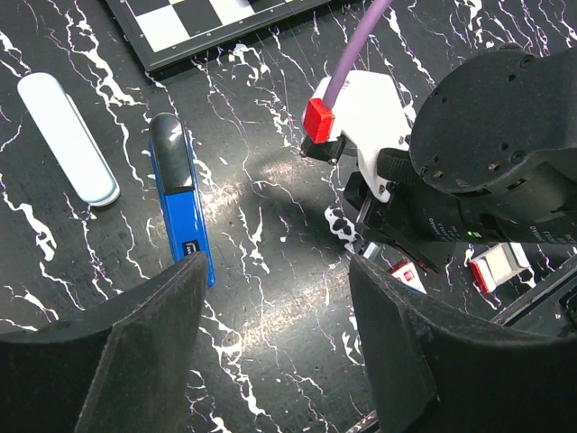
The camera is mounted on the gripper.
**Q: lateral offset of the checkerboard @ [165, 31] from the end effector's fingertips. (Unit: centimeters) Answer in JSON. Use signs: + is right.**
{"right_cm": -10.6}

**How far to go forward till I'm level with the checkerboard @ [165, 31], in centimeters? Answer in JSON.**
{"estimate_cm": 25.6}

